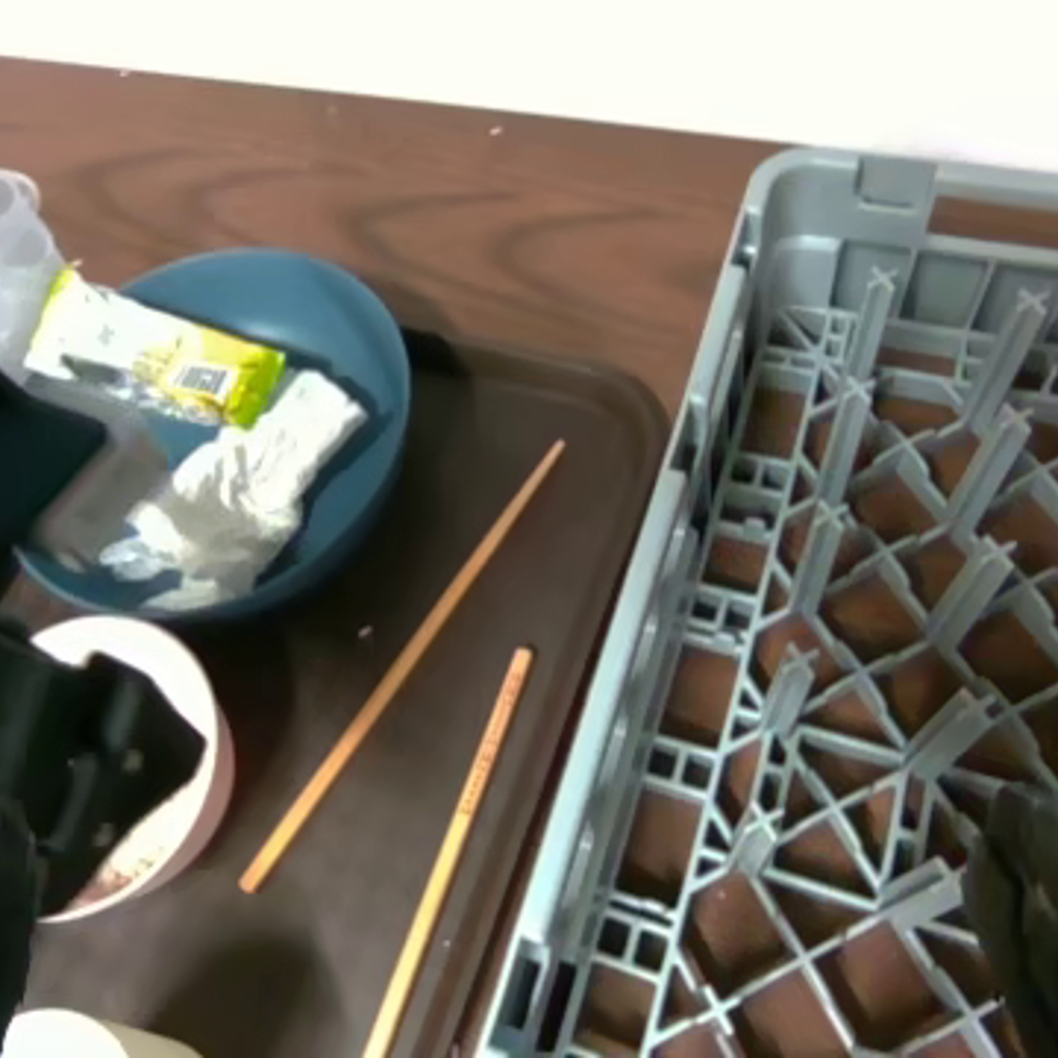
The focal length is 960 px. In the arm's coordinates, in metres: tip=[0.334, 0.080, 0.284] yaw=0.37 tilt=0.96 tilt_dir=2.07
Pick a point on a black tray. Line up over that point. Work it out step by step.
Black tray: pixel (245, 974)
Spot straight below the gripper: (627, 1012)
Gap right in the image ≈ -0.146 m
Gap up in the image ≈ 0.013 m
Image right, in the arm's axes = (cos(yaw), sin(yaw)) = (cos(0.37), sin(0.37)) = (0.932, 0.362)
Image up, in the arm's axes = (-sin(yaw), cos(yaw)) = (-0.362, 0.932)
Move = gap right × image right + gap up × image up = -0.146 × (0.932, 0.362) + 0.013 × (-0.362, 0.932) = (-0.141, -0.041) m
Goal = tip + move = (0.334, 0.080) + (-0.141, -0.041) = (0.193, 0.039) m
Length of the move = √((-0.141)² + (-0.041)²) = 0.147 m
Lined up already (within 0.02 m)? 0.147 ≥ 0.02, so no
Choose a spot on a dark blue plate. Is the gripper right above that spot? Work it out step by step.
Dark blue plate: pixel (271, 295)
Spot straight below the gripper: (627, 1012)
Gap right in the image ≈ -0.158 m
Gap up in the image ≈ 0.324 m
Image right, in the arm's axes = (cos(yaw), sin(yaw)) = (cos(0.37), sin(0.37)) = (0.932, 0.362)
Image up, in the arm's axes = (-sin(yaw), cos(yaw)) = (-0.362, 0.932)
Move = gap right × image right + gap up × image up = -0.158 × (0.932, 0.362) + 0.324 × (-0.362, 0.932) = (-0.265, 0.245) m
Goal = tip + move = (0.334, 0.080) + (-0.265, 0.245) = (0.069, 0.325) m
Length of the move = √((-0.265)² + 0.245²) = 0.361 m
Lined up (within 0.02 m)? 0.361 ≥ 0.02, so no
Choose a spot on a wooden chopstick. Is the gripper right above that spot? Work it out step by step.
Wooden chopstick: pixel (342, 750)
Spot straight below the gripper: (627, 1012)
Gap right in the image ≈ -0.113 m
Gap up in the image ≈ 0.099 m
Image right, in the arm's axes = (cos(yaw), sin(yaw)) = (cos(0.37), sin(0.37)) = (0.932, 0.362)
Image up, in the arm's axes = (-sin(yaw), cos(yaw)) = (-0.362, 0.932)
Move = gap right × image right + gap up × image up = -0.113 × (0.932, 0.362) + 0.099 × (-0.362, 0.932) = (-0.141, 0.051) m
Goal = tip + move = (0.334, 0.080) + (-0.141, 0.051) = (0.193, 0.131) m
Length of the move = √((-0.141)² + 0.051²) = 0.150 m
Lined up (within 0.02 m)? 0.150 ≥ 0.02, so no
